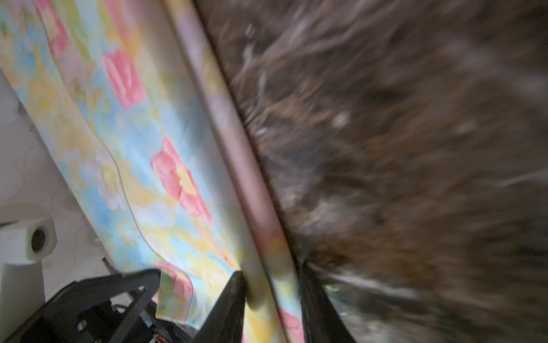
Pointing the TCP at the cloth at (100, 75) means moving it in the image up.
Along the camera's viewing axis, the cloth at (100, 75) is 10.5 centimeters out.
In the left-right direction, the cloth at (100, 75) is displaced from the claw by 9.5 centimeters left.
